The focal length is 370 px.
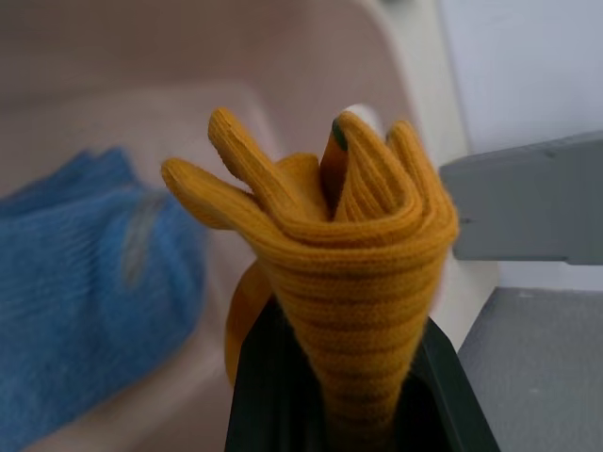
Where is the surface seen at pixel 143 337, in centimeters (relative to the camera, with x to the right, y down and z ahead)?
(-6.1, 4.4, 14.2)

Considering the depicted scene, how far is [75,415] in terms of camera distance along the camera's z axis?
129 millimetres

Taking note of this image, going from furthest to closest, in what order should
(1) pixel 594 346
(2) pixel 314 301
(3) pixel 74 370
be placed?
(1) pixel 594 346, (3) pixel 74 370, (2) pixel 314 301

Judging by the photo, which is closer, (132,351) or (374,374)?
(374,374)

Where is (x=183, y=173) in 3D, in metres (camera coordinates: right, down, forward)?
(-0.022, -0.009, 0.067)

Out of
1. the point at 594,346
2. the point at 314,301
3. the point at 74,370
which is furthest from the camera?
the point at 594,346

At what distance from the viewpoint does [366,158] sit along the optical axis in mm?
64

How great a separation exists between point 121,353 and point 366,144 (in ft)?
0.407

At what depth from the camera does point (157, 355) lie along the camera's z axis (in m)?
0.148

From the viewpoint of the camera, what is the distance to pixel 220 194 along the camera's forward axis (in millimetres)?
62

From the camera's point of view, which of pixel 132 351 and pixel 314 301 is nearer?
pixel 314 301

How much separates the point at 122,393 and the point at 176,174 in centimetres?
11.4

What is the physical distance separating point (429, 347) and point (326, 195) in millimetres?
34

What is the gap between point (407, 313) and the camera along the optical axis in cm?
5.3

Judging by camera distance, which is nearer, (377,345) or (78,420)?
(377,345)

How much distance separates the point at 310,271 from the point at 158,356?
12.2 cm

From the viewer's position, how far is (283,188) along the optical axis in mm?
61

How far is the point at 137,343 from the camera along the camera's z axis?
14.1cm

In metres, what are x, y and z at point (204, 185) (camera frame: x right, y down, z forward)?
(-0.017, -0.007, 0.064)

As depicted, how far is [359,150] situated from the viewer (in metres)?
0.066

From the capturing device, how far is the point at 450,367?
0.062m

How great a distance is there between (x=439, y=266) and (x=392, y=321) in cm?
1.1

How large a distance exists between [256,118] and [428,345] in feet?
0.586
